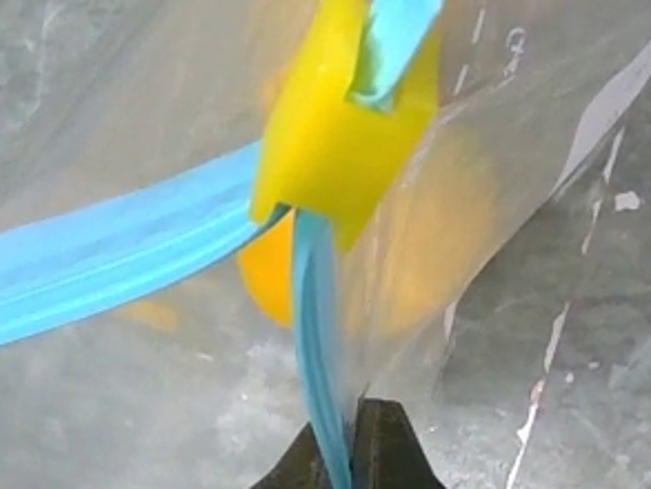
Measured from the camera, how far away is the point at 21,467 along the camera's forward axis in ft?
1.331

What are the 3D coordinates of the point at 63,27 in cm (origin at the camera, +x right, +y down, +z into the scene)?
(-10.0, -8.3, 38.6)

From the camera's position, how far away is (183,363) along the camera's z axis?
1.223 ft

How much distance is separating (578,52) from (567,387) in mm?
109

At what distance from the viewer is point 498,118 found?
0.300m

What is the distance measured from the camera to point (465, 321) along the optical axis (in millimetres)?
327

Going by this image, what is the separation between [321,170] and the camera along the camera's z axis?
105mm

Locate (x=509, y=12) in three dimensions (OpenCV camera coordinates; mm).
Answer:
(58, -72, 300)

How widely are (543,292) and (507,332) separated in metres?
0.018

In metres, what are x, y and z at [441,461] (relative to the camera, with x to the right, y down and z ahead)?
(0.041, 0.076, 0.333)

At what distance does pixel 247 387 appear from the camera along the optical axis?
36.2 centimetres

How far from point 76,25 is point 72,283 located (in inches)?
11.46

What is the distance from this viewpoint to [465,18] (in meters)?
0.300

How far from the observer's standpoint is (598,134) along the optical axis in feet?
1.005

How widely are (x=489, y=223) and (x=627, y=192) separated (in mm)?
45

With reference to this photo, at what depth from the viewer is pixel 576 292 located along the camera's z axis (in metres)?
0.311
